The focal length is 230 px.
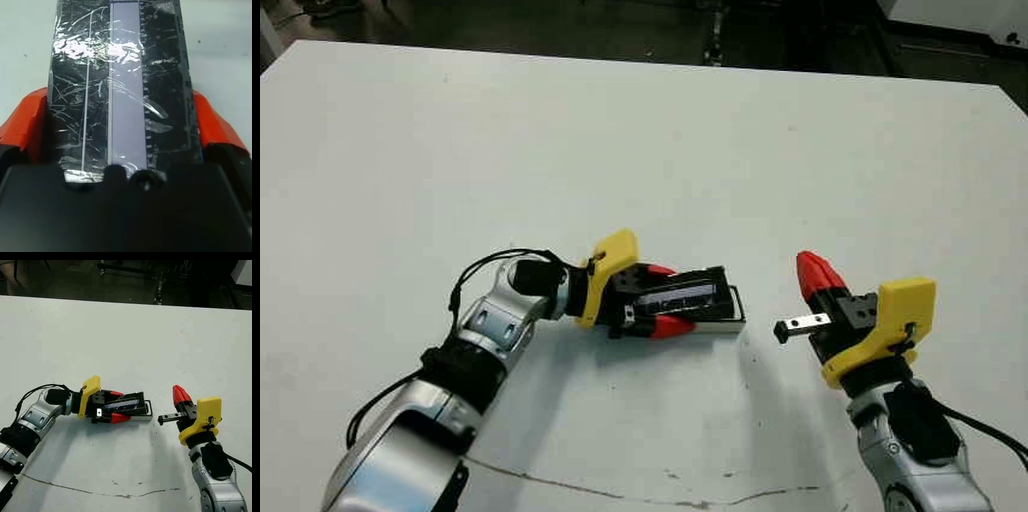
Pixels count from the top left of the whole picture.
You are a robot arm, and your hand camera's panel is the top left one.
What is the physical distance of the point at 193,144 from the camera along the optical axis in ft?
0.30

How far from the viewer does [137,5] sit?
0.394 feet

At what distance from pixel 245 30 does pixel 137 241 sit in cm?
20.4

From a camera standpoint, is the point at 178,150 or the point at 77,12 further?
the point at 77,12

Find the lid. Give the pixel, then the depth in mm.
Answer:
(122,94), 103 mm

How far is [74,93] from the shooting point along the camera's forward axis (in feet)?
0.35

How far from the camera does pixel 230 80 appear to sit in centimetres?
16.9

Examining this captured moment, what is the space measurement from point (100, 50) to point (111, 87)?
2.2cm

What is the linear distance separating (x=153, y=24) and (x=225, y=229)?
3.85 inches

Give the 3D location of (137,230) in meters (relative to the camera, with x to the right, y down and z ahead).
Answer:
(0.002, 0.021, 0.049)

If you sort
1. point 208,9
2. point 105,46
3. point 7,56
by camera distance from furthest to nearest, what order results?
point 208,9 > point 7,56 > point 105,46

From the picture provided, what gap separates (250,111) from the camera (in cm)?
15.8

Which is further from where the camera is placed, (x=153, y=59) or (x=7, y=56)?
(x=7, y=56)

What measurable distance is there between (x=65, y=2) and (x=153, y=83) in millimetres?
73

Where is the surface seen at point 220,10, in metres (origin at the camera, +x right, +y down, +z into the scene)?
(0.085, -0.103, 0.206)

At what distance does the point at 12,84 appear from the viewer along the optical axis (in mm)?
157

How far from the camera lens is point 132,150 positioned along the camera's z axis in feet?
0.31

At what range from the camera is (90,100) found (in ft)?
0.34
